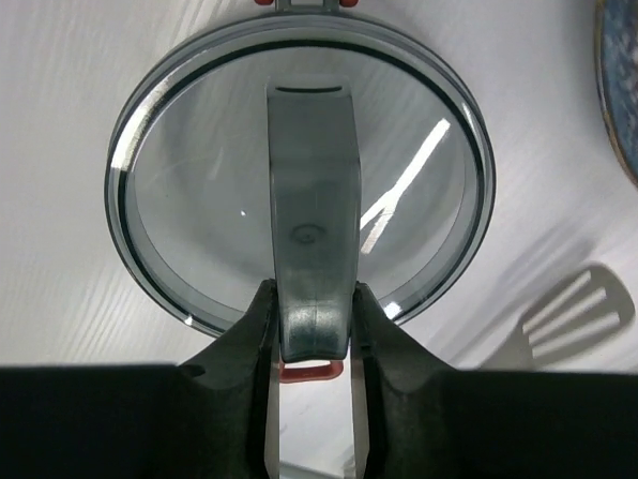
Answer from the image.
[request] What's the distance from my viewpoint to the surface at (438, 295)?
[reply] That's 183 millimeters.
[request] checking depth order, the surface at (29, 258) or the surface at (503, 20) nearer the camera?
[reply] That would be the surface at (503, 20).
[request] Say how far the surface at (172, 27) is from the surface at (438, 295).
[reply] ~149 millimeters
[request] depth of the surface at (172, 27)
[reply] I'd estimate 149 millimeters.
